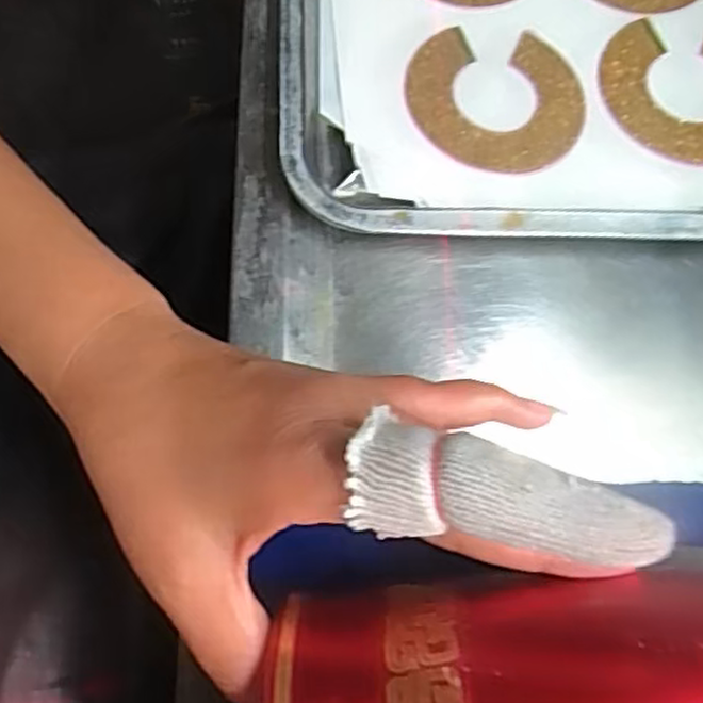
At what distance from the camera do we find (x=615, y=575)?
22.7 centimetres

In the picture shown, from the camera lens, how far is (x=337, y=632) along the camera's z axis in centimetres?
22.9

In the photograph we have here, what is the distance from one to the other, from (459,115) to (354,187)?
6.6cm

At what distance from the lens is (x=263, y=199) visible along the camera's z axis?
1.107 feet

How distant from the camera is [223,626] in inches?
8.69

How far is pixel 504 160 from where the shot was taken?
1.180 feet

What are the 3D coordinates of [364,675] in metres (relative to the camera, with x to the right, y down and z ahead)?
(0.002, 0.082, 0.216)

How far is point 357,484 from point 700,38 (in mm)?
327

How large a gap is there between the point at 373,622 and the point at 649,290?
0.211 metres

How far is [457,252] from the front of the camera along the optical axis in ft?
1.138

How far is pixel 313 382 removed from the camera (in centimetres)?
22.2

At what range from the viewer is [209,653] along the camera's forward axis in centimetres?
22.2

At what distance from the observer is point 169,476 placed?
0.708 ft

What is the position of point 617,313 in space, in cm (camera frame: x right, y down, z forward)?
(11.6, -2.0, 35.8)

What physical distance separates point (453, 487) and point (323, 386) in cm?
5.1

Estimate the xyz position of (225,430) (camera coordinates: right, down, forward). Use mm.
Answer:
(-35, 20, 211)

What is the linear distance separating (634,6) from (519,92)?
86 mm
